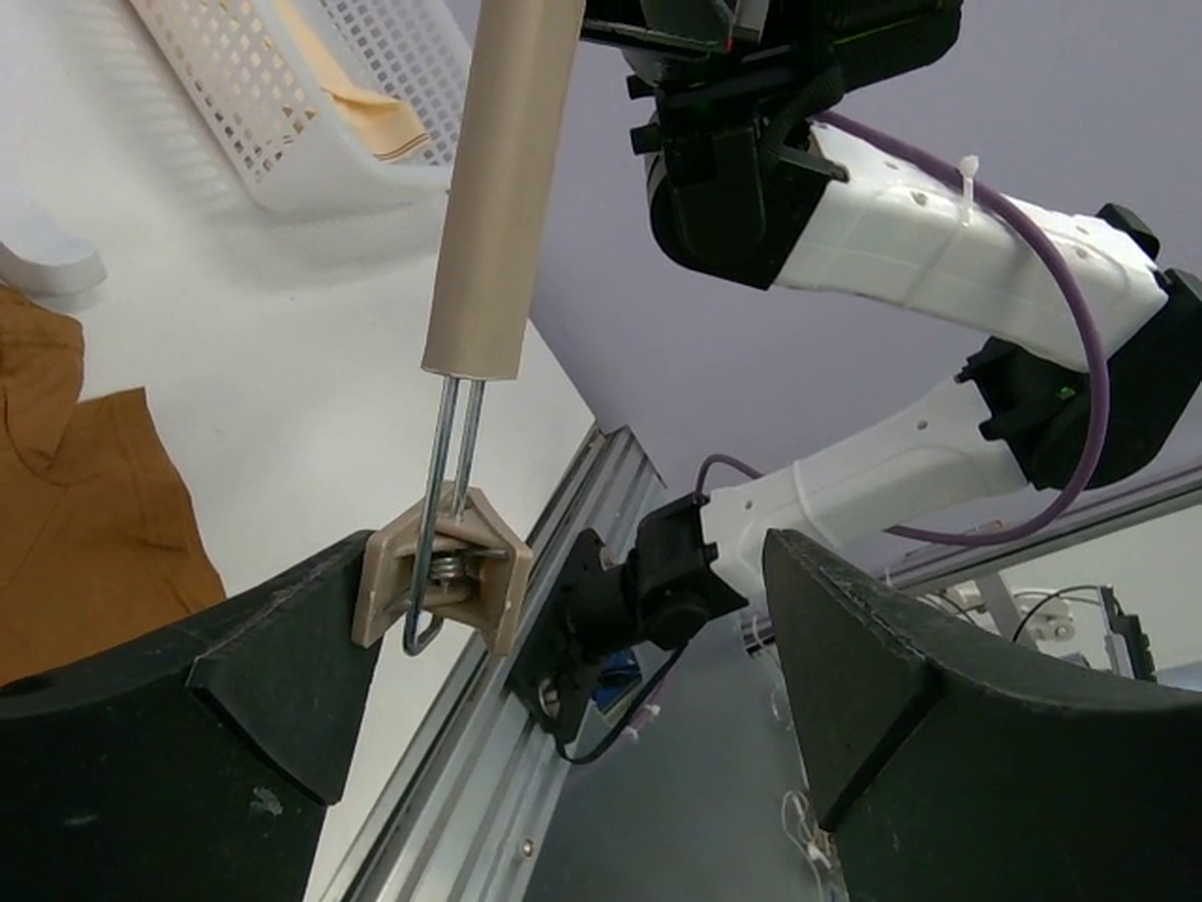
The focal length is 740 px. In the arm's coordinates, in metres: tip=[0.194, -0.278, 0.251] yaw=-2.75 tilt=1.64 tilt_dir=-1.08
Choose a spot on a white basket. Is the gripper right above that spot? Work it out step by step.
White basket: pixel (231, 51)
Going straight down, the gripper lands at: (13, 813)
Error right in the image ≈ -0.119 m (as if seen from straight overhead; perspective puts the point's pixel right of the landing spot)
Error up in the image ≈ 0.373 m
Image right, in the arm's axes = (cos(yaw), sin(yaw)) = (cos(-2.75), sin(-2.75)) = (-0.924, -0.382)
Image up, in the arm's axes = (-sin(yaw), cos(yaw)) = (0.382, -0.924)
Move = error right · image right + error up · image up = -0.119 · (-0.924, -0.382) + 0.373 · (0.382, -0.924) = (0.252, -0.299) m
Goal = tip + move = (0.194, -0.278) + (0.252, -0.299) = (0.446, -0.577) m
Length of the move = √(0.252² + (-0.299)²) = 0.391 m
Lined up (within 0.02 m)? 0.391 ≥ 0.02, so no
